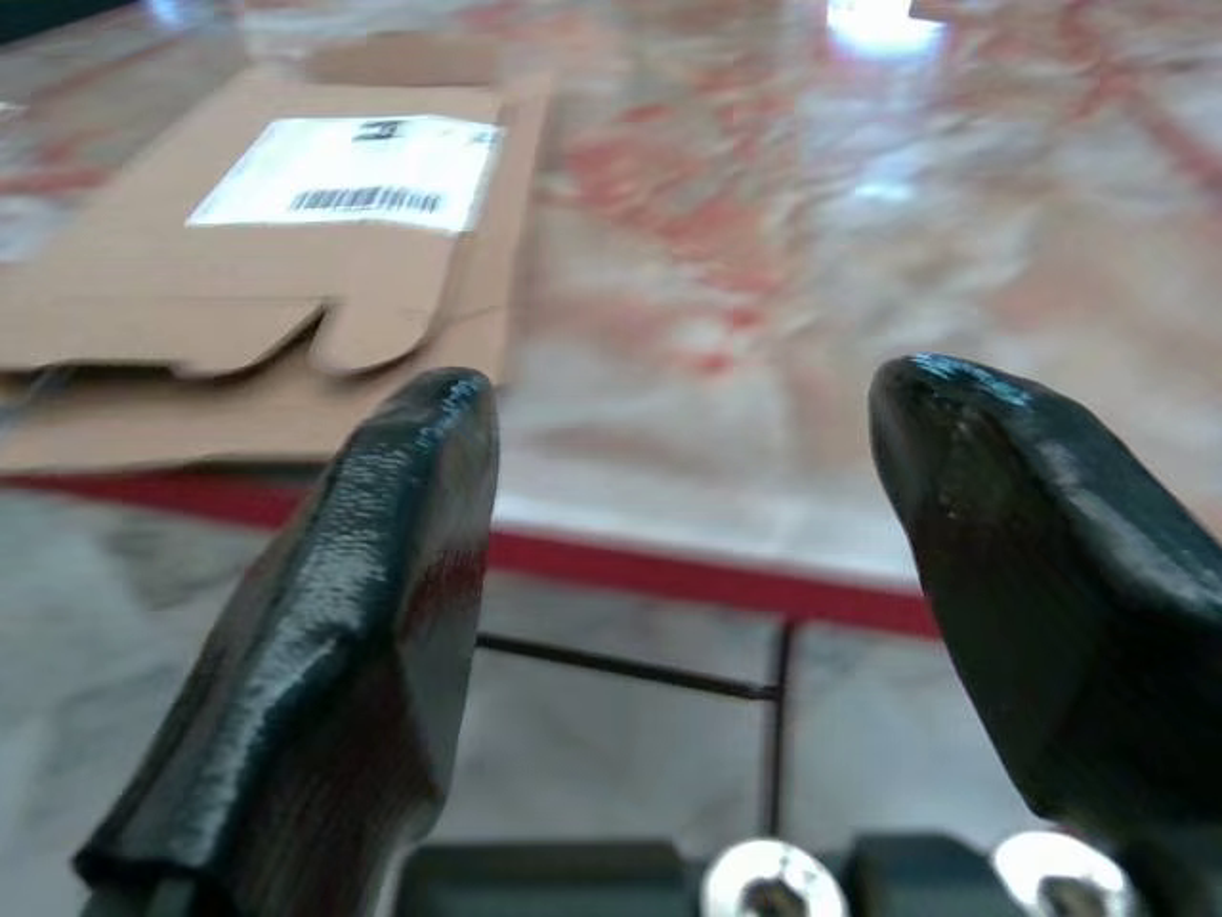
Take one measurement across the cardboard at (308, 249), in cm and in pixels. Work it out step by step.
Actual span ~ 15.7 cm
Edges: (36, 262), (521, 239)
Apparent span = sqrt((521 - 36)**2 + (262 - 239)**2) = 486 px
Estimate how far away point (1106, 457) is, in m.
0.065
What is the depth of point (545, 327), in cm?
22.5
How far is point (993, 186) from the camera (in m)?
0.268
